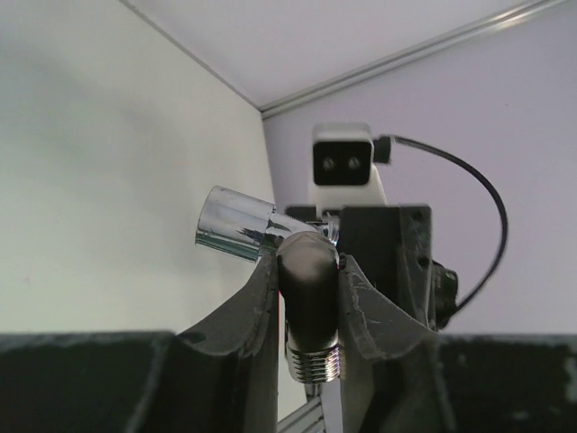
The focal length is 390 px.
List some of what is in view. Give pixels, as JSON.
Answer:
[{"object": "shiny silver water faucet", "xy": [310, 298]}]

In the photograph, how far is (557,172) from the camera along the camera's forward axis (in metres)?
0.75

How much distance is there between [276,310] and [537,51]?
965 millimetres

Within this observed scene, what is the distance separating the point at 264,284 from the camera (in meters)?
0.11

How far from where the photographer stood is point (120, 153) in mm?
545

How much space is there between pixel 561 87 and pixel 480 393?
0.97 metres

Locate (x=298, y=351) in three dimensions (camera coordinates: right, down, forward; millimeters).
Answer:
(4, 45, 130)

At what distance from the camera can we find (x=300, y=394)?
2.698 ft

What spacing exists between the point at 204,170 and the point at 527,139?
26.34 inches

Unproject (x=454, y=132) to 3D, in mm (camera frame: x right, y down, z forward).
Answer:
(377, -191, 851)

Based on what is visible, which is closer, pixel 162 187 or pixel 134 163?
pixel 134 163

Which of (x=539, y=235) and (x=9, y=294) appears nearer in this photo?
(x=9, y=294)

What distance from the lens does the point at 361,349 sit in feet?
0.23

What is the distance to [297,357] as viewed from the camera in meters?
0.13

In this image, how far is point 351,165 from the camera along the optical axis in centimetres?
27.3

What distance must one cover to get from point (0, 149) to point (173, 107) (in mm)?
315

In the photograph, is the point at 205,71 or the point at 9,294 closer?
the point at 9,294

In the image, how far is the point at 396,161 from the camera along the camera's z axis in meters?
0.90
